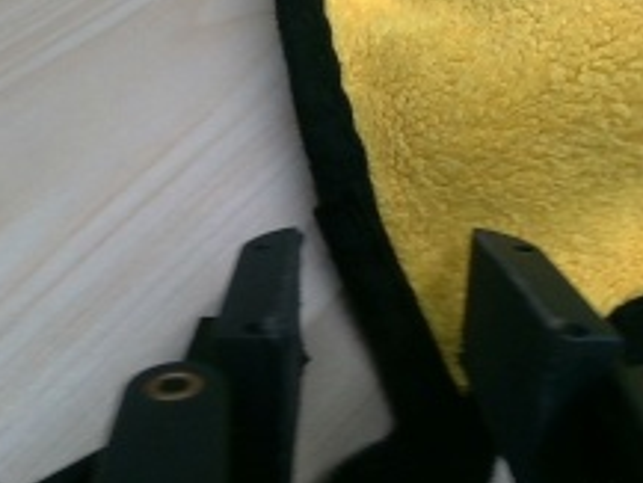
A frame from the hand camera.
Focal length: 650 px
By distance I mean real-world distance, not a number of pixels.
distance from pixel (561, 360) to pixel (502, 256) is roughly 0.02 m
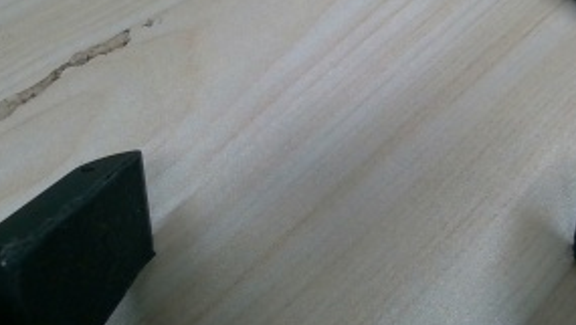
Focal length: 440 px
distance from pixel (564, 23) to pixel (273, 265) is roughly 0.11 m
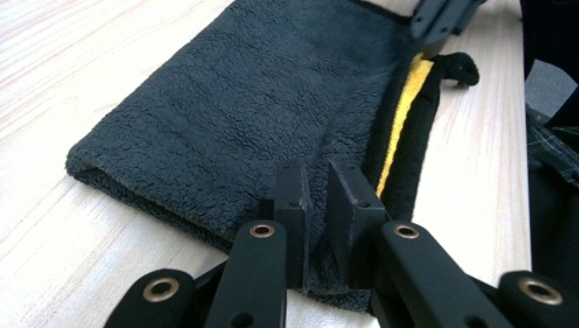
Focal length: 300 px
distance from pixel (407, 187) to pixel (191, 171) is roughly 0.11 m
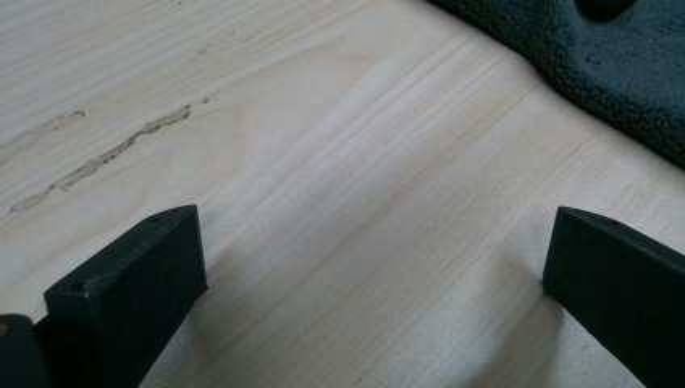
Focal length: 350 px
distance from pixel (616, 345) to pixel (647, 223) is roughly 0.06 m
